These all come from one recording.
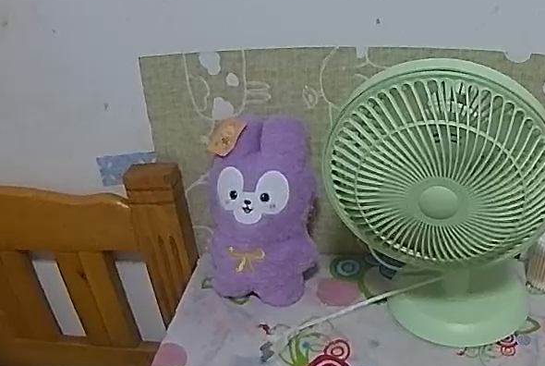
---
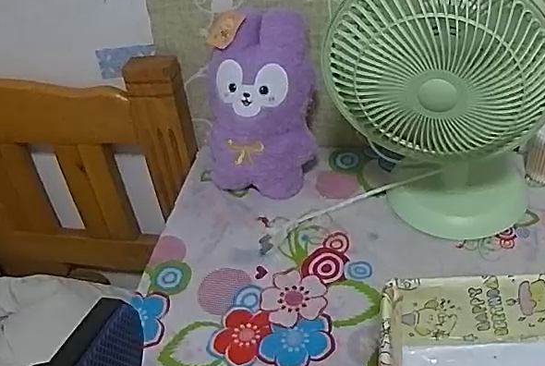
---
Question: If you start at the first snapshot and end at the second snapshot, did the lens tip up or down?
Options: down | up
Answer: down

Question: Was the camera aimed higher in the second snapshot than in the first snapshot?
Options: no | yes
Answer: no

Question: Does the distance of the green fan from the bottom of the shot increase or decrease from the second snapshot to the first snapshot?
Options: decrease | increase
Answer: decrease

